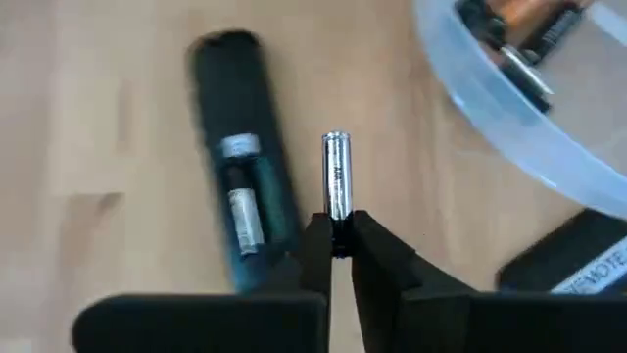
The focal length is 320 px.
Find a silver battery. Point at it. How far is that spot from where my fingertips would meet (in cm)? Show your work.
Where the fingertips would meet: at (343, 231), depth ≈ 10.9 cm
Silver battery: at (336, 140), depth ≈ 10.7 cm
Forward = object depth - fingertip depth = 10.7 - 10.9 = -0.2 cm
Right of the fingertips ≈ -0.3 cm
Down from the fingertips ≈ -3.1 cm
Distance = sqrt(forward^2 + right^2 + down^2) = sqrt((-0.2)^2 + (-0.3)^2 + (-3.1)^2) = 3.1 cm
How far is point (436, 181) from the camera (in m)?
0.175
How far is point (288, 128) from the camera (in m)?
0.182
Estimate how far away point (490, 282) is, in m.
0.166
